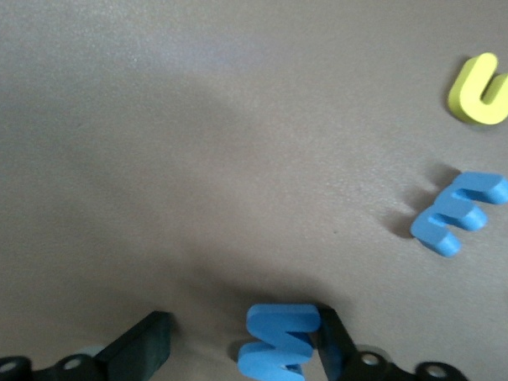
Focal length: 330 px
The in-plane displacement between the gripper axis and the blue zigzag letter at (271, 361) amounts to 1.4 cm to the right and 0.3 cm down.
